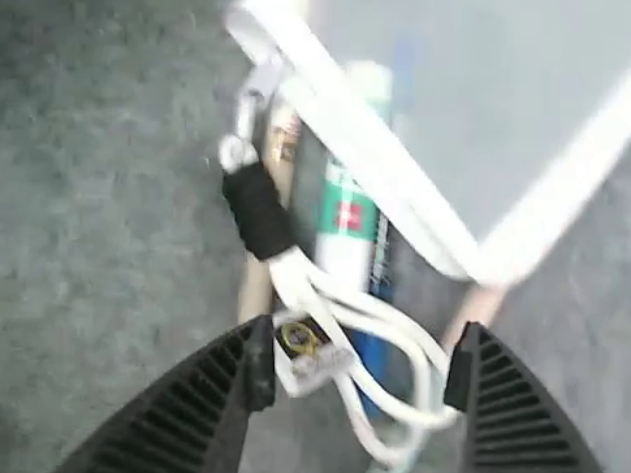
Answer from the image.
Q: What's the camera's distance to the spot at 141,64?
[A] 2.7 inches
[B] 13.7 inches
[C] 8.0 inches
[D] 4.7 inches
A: [C] 8.0 inches
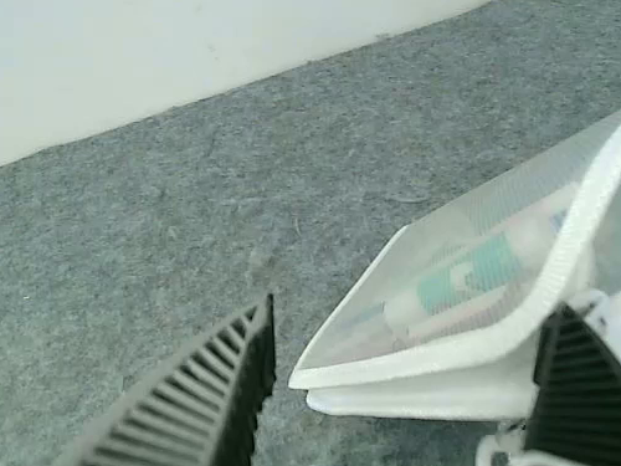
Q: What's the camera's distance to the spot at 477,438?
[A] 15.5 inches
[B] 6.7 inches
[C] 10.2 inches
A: [C] 10.2 inches
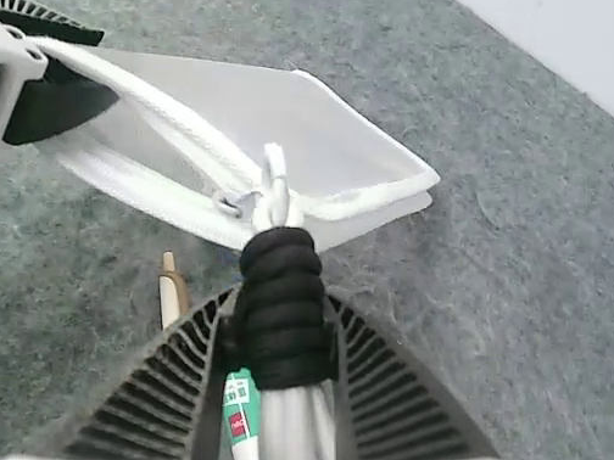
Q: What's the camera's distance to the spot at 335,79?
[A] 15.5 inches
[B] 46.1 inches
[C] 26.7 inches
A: [A] 15.5 inches
